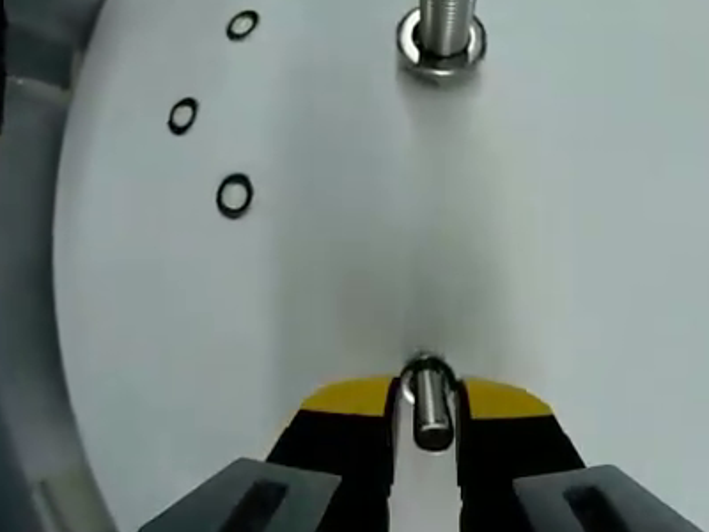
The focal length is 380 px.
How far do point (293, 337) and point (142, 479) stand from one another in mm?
141

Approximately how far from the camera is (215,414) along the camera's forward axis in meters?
0.156

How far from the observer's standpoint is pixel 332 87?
0.484 feet

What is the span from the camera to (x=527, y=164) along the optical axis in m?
0.134

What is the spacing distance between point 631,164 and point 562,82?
0.048m

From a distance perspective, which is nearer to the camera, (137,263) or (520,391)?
(520,391)

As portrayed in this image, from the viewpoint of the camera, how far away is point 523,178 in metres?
0.134

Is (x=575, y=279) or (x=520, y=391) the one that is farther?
(x=575, y=279)

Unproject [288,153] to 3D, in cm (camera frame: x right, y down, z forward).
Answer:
(-2.9, -4.6, 15.0)

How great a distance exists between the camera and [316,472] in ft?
0.220

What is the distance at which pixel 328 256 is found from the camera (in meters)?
0.147

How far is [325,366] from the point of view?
5.78 inches

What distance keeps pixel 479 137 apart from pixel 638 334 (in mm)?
110

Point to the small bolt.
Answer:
[433, 406]

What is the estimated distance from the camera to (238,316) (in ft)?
0.503

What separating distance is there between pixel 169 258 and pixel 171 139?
0.187 feet

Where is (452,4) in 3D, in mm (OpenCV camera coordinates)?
(28, -81, 93)
